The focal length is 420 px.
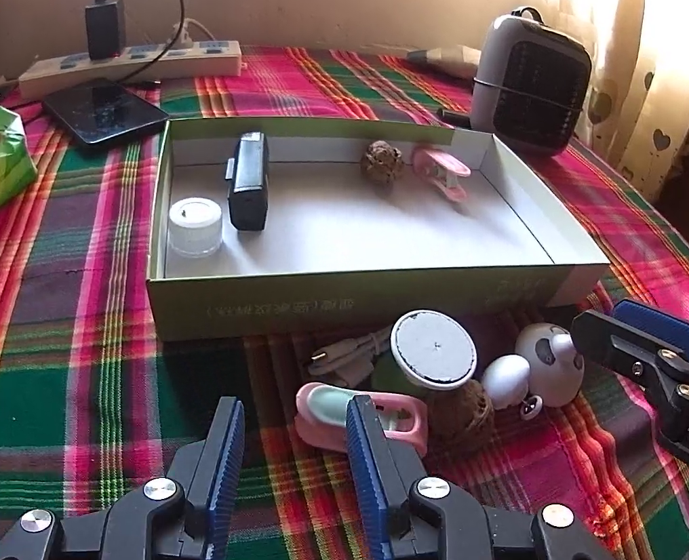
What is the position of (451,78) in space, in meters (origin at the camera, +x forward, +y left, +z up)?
(0.543, -0.161, 0.289)

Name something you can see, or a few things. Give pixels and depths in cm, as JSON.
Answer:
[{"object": "white panda fan", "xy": [549, 364], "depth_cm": 17.2}, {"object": "power strip", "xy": [132, 62], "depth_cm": 35.4}, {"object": "white cap", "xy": [194, 225], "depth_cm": 18.5}, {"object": "round white-topped jar", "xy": [434, 350], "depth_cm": 14.8}, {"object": "pink-and-green clip", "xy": [329, 411], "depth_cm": 13.1}, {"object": "phone", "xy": [105, 113], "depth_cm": 28.6}]

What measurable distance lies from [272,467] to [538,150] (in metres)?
0.385

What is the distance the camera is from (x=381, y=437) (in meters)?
0.097

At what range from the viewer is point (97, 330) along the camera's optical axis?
0.159 metres

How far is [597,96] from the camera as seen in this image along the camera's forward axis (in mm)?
480

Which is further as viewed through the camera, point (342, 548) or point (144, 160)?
point (144, 160)

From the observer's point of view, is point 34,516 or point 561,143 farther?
point 561,143

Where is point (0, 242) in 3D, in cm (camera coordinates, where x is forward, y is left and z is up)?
(18.1, 19.7, 2.5)

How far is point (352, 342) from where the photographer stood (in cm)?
16.5

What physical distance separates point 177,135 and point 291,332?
0.508 ft

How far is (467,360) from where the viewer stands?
14.8 cm

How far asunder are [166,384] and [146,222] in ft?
0.341

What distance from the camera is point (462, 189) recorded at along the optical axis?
0.297 meters

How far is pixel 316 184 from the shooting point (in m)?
0.262

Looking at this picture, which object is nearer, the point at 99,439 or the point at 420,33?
the point at 99,439

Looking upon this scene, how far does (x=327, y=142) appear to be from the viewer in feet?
0.898

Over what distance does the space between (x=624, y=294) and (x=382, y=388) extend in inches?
8.55
